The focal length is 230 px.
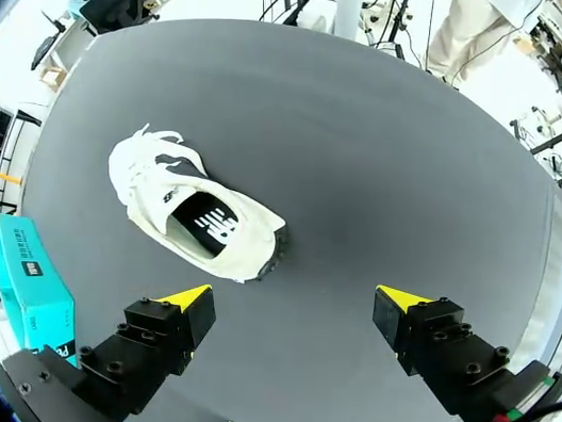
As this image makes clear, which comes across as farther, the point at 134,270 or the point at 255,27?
the point at 255,27

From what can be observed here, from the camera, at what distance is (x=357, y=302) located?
0.250 m

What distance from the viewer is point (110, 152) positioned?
324 mm

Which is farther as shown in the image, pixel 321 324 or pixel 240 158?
pixel 240 158

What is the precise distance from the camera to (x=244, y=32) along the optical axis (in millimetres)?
320

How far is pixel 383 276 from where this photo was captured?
9.81 inches

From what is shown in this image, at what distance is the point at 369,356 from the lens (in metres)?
0.237

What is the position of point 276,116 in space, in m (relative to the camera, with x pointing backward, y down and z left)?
(-0.288, -0.128, 0.008)

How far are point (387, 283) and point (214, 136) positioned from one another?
303 millimetres

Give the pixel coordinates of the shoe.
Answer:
[196,223]

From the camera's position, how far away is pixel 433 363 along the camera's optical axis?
0.147 ft

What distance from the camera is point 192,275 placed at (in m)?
0.277

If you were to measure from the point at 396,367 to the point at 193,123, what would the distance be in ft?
1.522

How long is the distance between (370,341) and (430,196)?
0.208 meters

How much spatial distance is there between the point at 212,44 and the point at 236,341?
0.495 metres

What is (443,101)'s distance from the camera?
0.865 feet

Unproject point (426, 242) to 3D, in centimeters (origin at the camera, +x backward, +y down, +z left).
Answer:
(-24.6, 4.2, -18.8)

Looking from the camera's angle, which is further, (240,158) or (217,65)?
(217,65)
